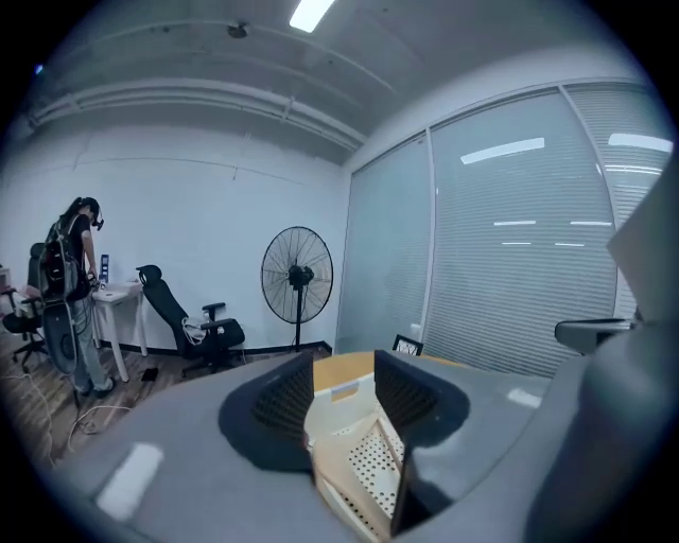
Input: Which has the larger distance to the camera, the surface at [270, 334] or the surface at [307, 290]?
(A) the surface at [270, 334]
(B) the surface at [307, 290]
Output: A
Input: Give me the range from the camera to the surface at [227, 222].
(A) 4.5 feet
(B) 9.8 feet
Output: A
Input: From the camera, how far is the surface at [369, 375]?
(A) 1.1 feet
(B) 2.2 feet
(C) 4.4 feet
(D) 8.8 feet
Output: A
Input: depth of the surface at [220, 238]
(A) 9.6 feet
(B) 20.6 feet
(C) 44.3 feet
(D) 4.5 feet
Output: D
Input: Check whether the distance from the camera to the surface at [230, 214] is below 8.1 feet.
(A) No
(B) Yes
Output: B
